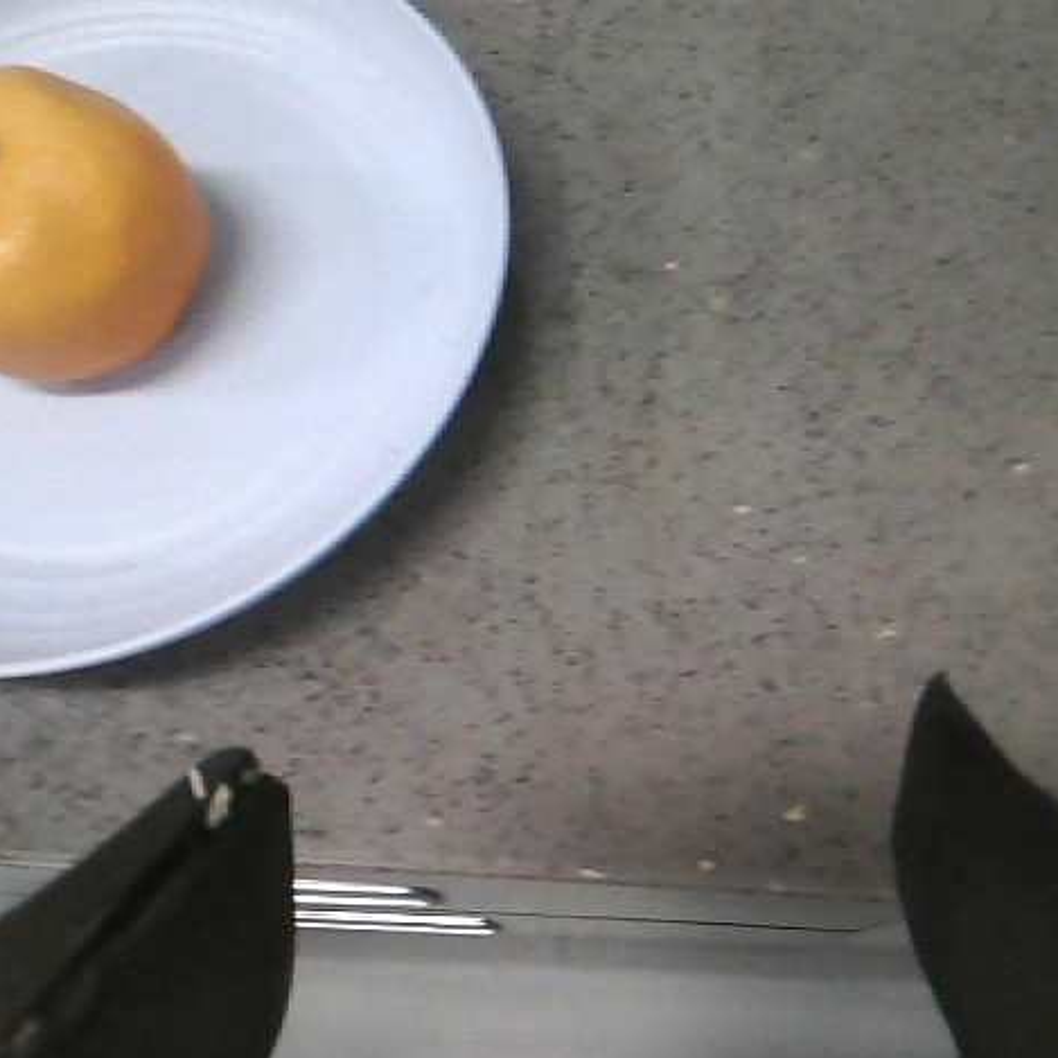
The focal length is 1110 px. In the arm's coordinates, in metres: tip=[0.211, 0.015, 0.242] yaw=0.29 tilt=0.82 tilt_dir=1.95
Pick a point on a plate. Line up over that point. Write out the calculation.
Plate: at (41, 531)
Going straight down, the gripper lands at: (650, 941)
Error right in the picture ~ -0.147 m
Error up in the picture ~ 0.099 m
Picture right, in the arm's axes = (cos(yaw), sin(yaw)) = (cos(0.29), sin(0.29)) = (0.958, 0.286)
Picture up, in the arm's axes = (-sin(yaw), cos(yaw)) = (-0.286, 0.958)
Move = error right * picture right + error up * picture up = -0.147 * (0.958, 0.286) + 0.099 * (-0.286, 0.958) = (-0.169, 0.053) m
Target = tip + move = (0.211, 0.015) + (-0.169, 0.053) = (0.042, 0.068) m
Length of the move = sqrt((-0.169)**2 + 0.053**2) = 0.177 m
Already lined up (within 0.02 m)? 0.177 >= 0.02, so no
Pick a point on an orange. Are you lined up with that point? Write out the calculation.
Orange: at (41, 226)
Going straight down, the gripper lands at: (650, 941)
Error right in the picture ~ -0.125 m
Error up in the picture ~ 0.145 m
Picture right, in the arm's axes = (cos(yaw), sin(yaw)) = (cos(0.29), sin(0.29)) = (0.958, 0.286)
Picture up, in the arm's axes = (-sin(yaw), cos(yaw)) = (-0.286, 0.958)
Move = error right * picture right + error up * picture up = -0.125 * (0.958, 0.286) + 0.145 * (-0.286, 0.958) = (-0.161, 0.103) m
Target = tip + move = (0.211, 0.015) + (-0.161, 0.103) = (0.050, 0.118) m
Length of the move = sqrt((-0.161)**2 + 0.103**2) = 0.191 m
Lined up (within 0.02 m)? 0.191 >= 0.02, so no
